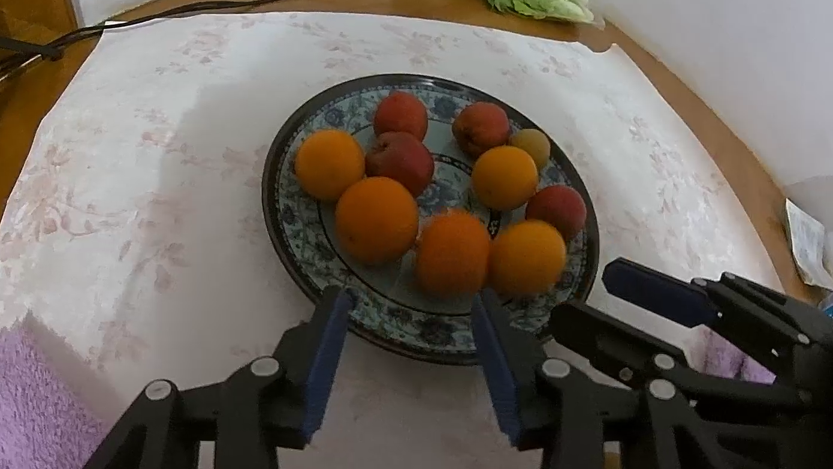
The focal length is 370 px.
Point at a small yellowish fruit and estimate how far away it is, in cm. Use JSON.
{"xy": [530, 147], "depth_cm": 19.7}
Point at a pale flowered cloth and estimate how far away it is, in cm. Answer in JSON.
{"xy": [134, 166], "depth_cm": 16.3}
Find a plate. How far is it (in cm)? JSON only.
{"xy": [582, 274], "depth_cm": 16.7}
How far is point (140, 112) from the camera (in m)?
0.187
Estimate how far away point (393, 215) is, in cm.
14.2
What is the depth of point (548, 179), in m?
0.212
